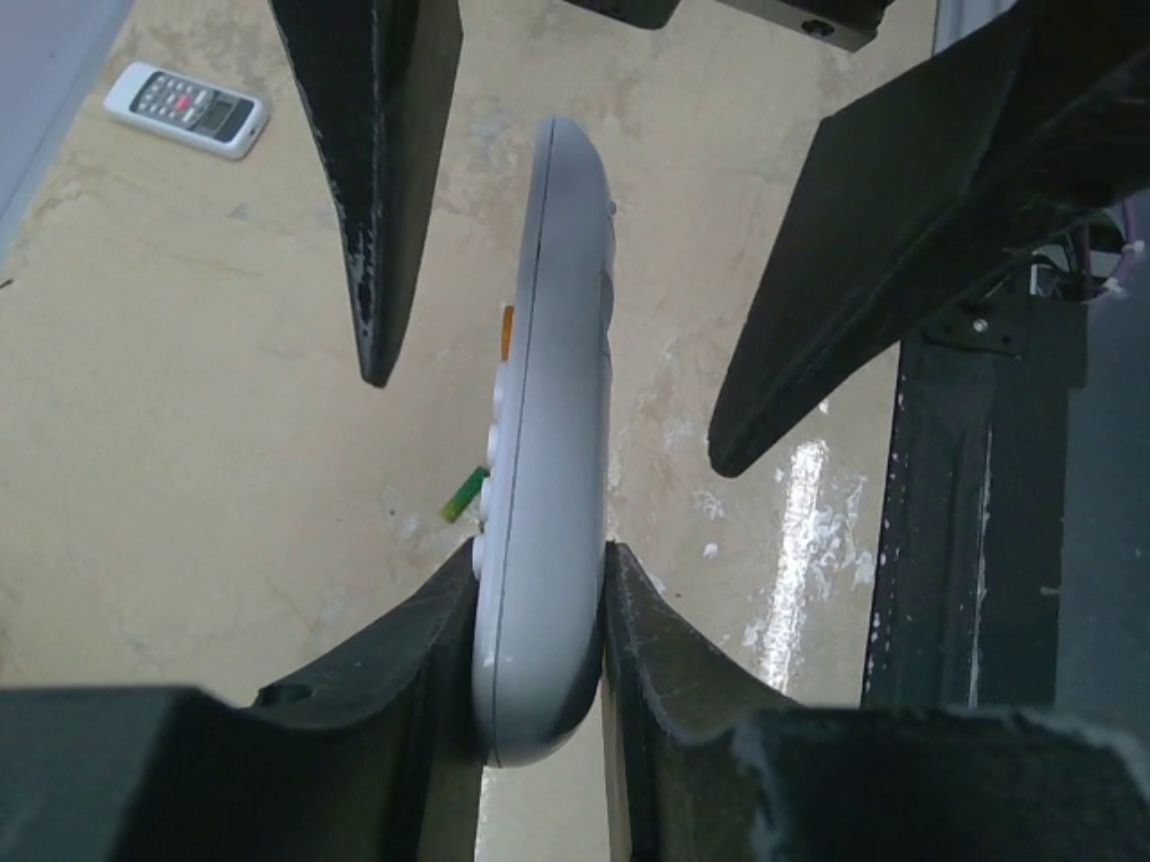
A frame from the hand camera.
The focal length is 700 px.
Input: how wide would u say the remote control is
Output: 2.1 centimeters.
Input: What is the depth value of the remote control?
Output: 12.6 centimeters.
